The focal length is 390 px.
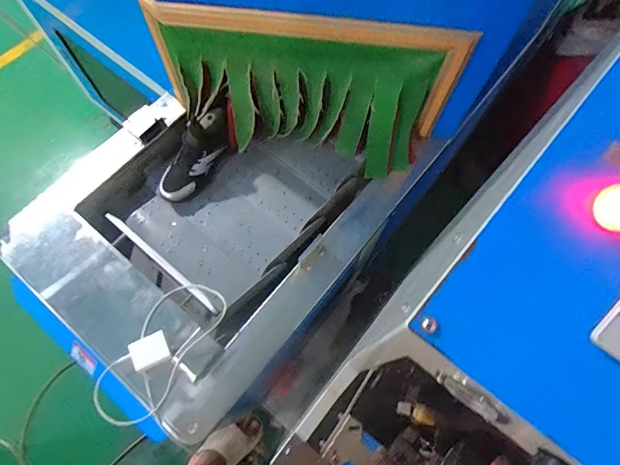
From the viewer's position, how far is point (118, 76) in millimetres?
1306

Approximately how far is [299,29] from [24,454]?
1425 mm

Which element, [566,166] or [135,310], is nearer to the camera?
[566,166]

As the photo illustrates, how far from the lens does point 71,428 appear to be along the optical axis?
123.5 centimetres

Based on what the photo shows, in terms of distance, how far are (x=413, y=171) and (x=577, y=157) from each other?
2.070 ft

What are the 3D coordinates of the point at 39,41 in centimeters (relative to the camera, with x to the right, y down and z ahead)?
(-88.0, -62.2, 128.4)

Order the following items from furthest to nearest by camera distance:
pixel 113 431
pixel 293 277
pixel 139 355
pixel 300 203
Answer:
pixel 113 431
pixel 300 203
pixel 293 277
pixel 139 355

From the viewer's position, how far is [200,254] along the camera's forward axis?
83.5 cm

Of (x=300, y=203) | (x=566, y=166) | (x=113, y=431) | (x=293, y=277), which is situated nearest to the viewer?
(x=566, y=166)

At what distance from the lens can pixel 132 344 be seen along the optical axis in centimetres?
68.9

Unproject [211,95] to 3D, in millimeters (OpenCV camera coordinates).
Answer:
(-195, -271, 782)

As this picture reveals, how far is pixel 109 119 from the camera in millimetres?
1532

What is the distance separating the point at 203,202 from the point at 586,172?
73.8 centimetres

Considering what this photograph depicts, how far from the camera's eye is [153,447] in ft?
4.070

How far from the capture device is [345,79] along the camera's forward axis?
0.745 m

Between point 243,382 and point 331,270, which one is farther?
point 331,270

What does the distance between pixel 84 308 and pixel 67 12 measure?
0.880 meters

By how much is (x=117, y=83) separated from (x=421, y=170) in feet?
3.560

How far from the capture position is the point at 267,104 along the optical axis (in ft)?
2.673

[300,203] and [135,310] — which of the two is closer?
[135,310]

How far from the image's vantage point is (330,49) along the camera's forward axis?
68.6 cm

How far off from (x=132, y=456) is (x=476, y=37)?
1430 mm

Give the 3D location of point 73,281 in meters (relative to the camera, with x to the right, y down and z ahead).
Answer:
(-0.447, 0.093, 0.746)
